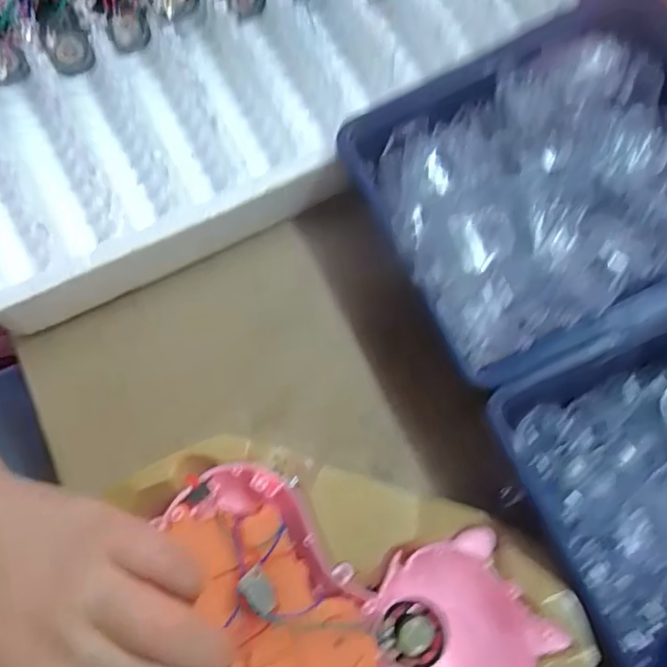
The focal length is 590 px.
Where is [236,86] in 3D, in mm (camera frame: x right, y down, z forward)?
(-54, -135, 348)

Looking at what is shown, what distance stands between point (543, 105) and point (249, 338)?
0.185m

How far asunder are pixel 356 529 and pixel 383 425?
3.06 inches

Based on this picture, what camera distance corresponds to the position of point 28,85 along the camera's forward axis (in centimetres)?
34.6

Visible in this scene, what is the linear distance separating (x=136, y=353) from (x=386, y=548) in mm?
168

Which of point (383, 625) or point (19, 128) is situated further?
point (19, 128)

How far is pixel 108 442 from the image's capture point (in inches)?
11.77

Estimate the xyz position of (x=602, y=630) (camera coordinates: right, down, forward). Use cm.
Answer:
(10.9, 12.1, 22.7)

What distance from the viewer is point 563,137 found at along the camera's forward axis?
295 millimetres

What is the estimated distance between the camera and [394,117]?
0.296 m

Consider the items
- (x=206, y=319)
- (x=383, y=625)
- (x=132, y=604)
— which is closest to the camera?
(x=132, y=604)

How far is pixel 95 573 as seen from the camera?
0.586 feet

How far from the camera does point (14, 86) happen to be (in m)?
0.346

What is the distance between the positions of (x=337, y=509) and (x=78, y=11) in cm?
29.9

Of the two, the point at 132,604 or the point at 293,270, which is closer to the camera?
the point at 132,604

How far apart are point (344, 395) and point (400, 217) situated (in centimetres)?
9.6

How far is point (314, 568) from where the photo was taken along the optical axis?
234 millimetres

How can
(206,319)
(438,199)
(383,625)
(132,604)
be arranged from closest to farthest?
(132,604) → (383,625) → (438,199) → (206,319)

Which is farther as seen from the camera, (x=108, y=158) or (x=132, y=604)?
(x=108, y=158)

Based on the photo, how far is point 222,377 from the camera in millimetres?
317

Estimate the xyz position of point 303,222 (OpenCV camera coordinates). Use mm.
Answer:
(-16, -58, 326)

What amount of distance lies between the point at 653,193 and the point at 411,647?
230 mm

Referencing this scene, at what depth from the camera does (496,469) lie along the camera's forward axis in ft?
0.936
